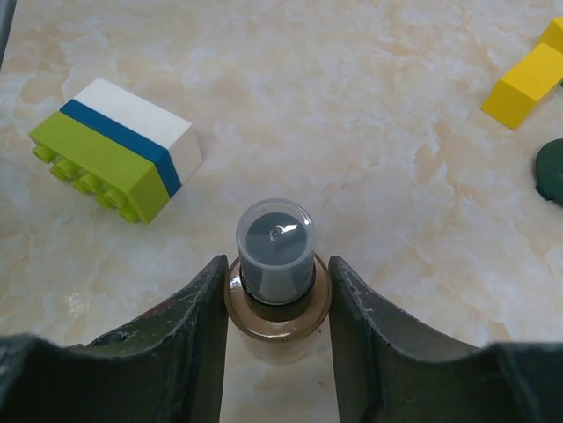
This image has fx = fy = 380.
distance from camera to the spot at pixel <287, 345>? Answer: 11.8 centimetres.
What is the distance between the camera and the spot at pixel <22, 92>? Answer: 24.4 centimetres.
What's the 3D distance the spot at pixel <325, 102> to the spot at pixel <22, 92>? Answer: 19.2 centimetres.
